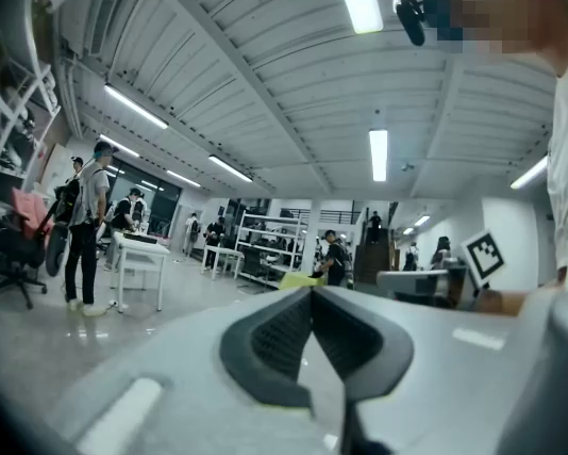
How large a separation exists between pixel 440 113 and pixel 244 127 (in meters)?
2.940

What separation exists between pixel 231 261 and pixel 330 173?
3892mm

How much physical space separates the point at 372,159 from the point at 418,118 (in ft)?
2.813

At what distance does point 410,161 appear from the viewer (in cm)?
215.2

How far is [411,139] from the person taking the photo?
1.755 meters

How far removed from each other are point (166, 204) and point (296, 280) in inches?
205.18

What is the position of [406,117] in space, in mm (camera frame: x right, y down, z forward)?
(1580, -1410, 1433)

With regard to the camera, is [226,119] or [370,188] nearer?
[226,119]

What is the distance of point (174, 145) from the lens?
341.3 cm

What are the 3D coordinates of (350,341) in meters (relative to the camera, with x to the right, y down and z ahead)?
(0.032, 0.060, 0.070)

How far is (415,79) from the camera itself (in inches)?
36.04

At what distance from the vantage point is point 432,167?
6.958 feet

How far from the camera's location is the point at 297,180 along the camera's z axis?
429.9 cm

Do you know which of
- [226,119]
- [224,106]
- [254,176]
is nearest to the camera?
[224,106]

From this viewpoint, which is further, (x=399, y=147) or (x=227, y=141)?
(x=227, y=141)

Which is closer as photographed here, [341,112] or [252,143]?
[341,112]

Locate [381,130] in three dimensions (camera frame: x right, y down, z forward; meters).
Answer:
(1.052, -1.051, 1.365)

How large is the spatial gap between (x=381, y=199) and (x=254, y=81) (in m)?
3.804

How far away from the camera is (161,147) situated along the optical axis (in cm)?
358.9

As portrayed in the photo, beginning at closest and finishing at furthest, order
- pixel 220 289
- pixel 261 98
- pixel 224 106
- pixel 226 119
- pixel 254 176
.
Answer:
pixel 261 98 < pixel 224 106 < pixel 226 119 < pixel 220 289 < pixel 254 176

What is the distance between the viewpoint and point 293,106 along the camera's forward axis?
71.75 inches

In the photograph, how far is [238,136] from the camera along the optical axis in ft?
9.207

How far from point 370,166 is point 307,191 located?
2107 mm
